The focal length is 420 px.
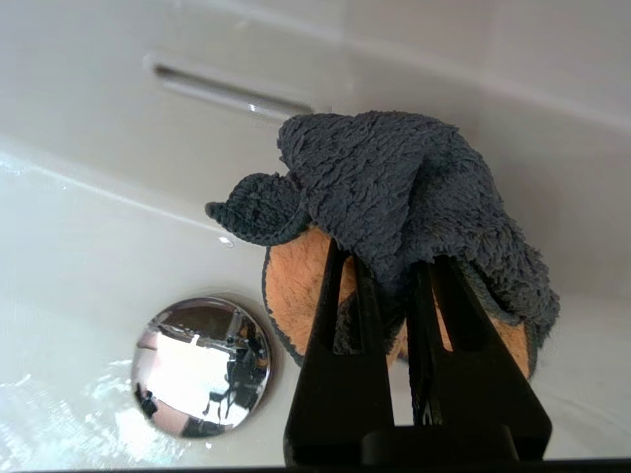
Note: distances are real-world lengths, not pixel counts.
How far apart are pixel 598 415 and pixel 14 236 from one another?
0.301 meters

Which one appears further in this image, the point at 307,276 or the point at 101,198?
the point at 101,198

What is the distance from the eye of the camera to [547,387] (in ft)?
0.621

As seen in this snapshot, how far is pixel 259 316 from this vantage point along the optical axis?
0.213m

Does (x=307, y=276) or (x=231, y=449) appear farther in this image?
(x=231, y=449)

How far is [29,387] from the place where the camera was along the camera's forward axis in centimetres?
21.6

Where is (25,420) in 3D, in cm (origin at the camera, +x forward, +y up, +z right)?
(21.2, -8.8, -13.7)

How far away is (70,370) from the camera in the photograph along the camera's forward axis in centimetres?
21.8

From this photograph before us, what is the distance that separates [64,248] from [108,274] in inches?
1.08

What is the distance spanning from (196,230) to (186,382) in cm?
7.6

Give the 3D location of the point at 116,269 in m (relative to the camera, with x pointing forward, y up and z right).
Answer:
(0.228, -0.017, -0.103)

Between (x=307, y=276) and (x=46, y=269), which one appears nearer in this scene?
(x=307, y=276)

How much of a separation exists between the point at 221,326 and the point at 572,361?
0.167m

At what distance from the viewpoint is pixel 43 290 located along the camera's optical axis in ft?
0.747

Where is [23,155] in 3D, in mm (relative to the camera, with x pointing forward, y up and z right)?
(240, 43, -155)

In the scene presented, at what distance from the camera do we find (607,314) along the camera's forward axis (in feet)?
0.599

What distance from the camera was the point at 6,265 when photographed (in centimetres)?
23.1

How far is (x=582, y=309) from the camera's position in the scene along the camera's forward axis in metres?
0.188

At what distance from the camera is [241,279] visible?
0.222 metres

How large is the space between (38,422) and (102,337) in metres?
0.047

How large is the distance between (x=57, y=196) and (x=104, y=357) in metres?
0.089
